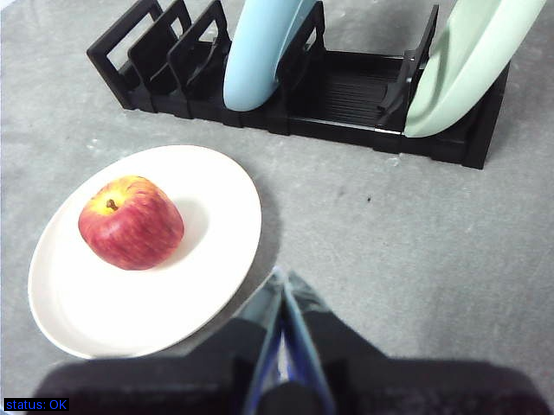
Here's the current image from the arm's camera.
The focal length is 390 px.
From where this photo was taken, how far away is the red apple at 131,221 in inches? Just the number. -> 11
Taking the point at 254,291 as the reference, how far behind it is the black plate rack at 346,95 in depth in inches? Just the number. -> 4
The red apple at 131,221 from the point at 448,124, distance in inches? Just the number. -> 9
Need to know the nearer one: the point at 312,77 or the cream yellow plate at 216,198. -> cream yellow plate at 216,198
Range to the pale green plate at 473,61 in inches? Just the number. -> 9
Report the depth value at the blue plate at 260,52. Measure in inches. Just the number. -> 11
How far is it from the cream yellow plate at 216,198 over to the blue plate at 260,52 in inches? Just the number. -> 5
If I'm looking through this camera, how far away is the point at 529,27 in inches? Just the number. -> 8
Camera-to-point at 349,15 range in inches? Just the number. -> 19
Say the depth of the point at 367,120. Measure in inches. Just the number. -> 15
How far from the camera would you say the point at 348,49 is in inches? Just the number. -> 18
